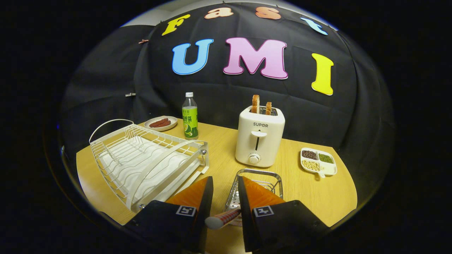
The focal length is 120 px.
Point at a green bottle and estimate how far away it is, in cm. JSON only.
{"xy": [189, 106], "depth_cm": 39.0}
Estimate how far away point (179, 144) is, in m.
0.188
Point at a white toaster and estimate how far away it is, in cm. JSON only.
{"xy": [261, 126], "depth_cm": 25.7}
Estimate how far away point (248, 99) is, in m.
0.583
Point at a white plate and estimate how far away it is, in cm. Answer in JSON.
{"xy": [171, 118], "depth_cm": 62.2}
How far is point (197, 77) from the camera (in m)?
0.593
